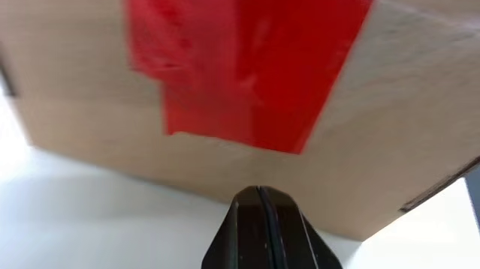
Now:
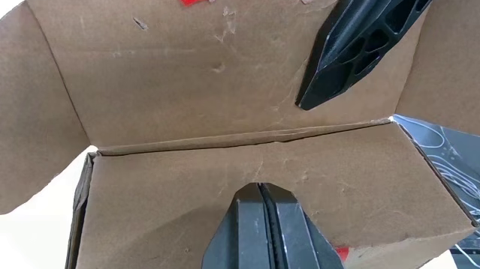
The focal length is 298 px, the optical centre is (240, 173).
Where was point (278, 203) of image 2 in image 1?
on the gripper
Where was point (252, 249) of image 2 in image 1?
moved
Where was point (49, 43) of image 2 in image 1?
out of view
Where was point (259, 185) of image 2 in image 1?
on the gripper
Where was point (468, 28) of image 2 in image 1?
out of view
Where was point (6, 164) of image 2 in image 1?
out of view
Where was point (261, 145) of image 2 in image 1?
out of view
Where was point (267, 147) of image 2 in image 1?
out of view
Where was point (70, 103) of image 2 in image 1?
out of view
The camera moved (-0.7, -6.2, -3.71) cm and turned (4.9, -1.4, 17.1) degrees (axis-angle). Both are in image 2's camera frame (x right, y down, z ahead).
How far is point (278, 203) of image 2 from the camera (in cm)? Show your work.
Same point in image 1: it moves with the camera, so can't triangulate
Estimated depth ≈ 7.6 cm
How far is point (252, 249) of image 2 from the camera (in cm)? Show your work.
Same point in image 1: it moved, so can't triangulate
Estimated depth ≈ 6.2 cm
